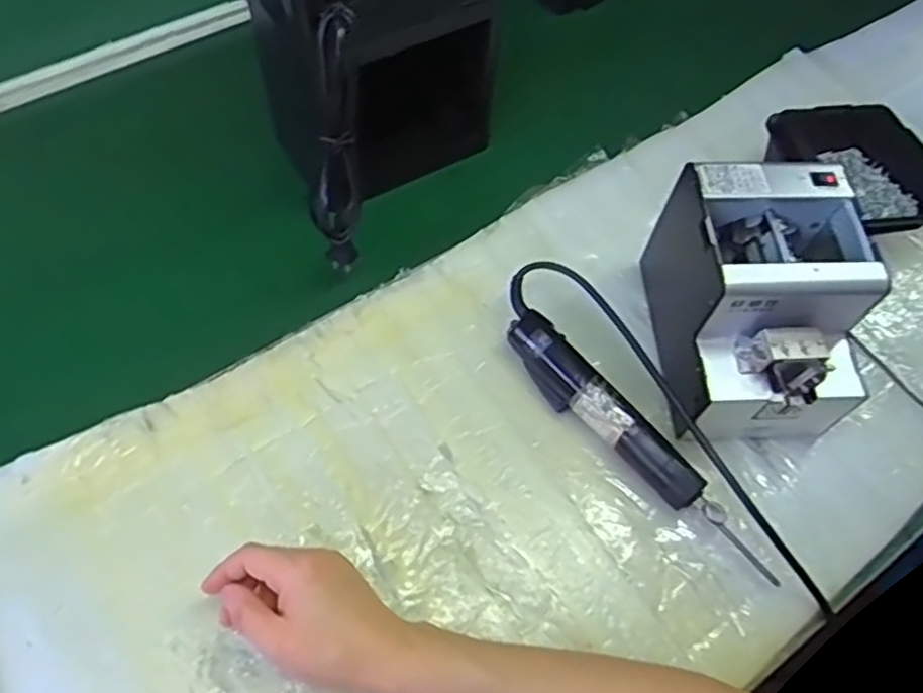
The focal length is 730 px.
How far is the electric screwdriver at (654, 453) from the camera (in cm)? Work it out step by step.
Opposite edges: (511, 321), (778, 586)
Real size across the view ≈ 29.8 cm
Size in the image = sqrt((778 - 511)^2 + (586 - 321)^2) = 376 px
Distance from the camera = focal length * real size / size in the image = 730 * 29.8 / 376 = 57.9 cm
